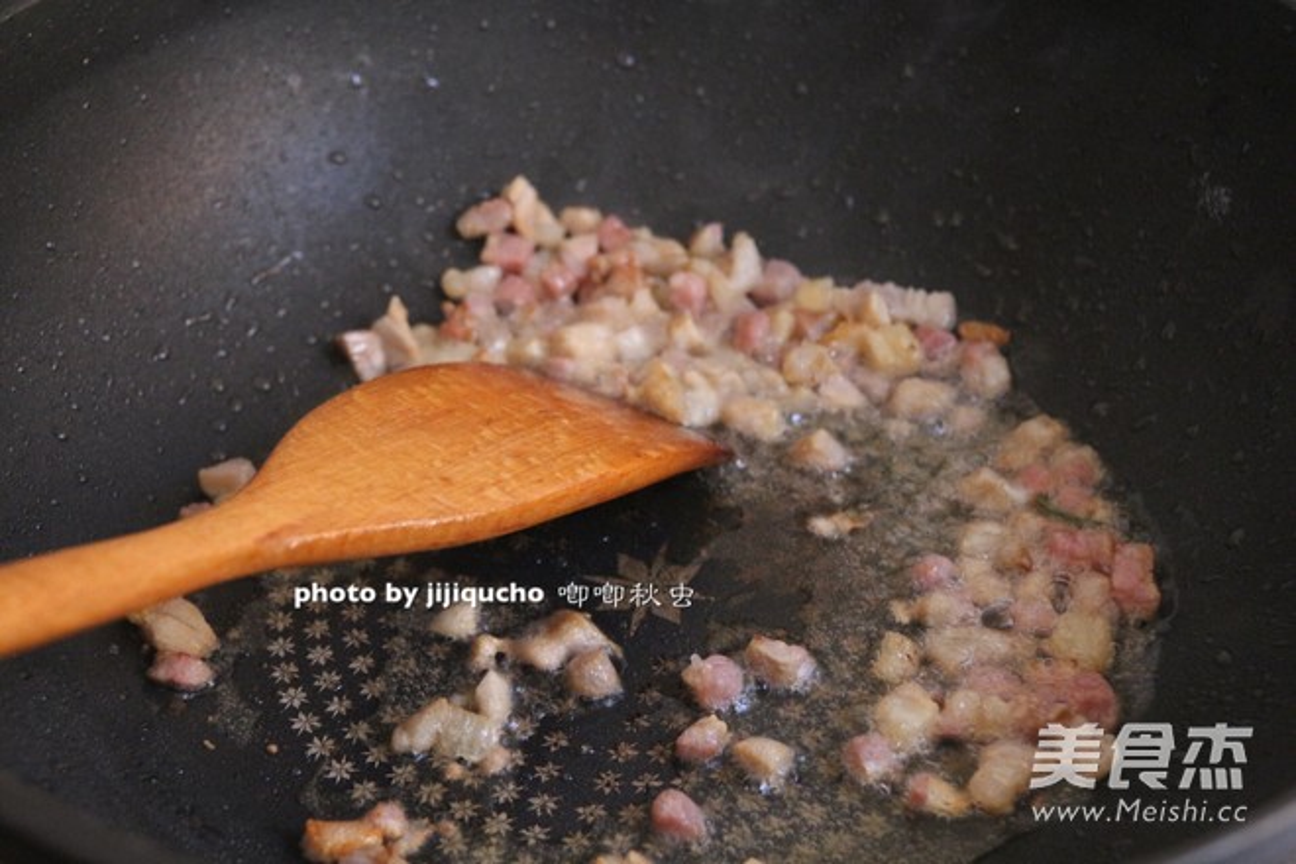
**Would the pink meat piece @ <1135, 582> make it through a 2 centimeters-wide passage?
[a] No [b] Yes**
b

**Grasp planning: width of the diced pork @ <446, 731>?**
1.0 centimeters

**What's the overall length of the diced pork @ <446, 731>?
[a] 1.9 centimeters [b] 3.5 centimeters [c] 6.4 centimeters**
a

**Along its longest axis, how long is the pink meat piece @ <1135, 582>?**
1.5 centimeters

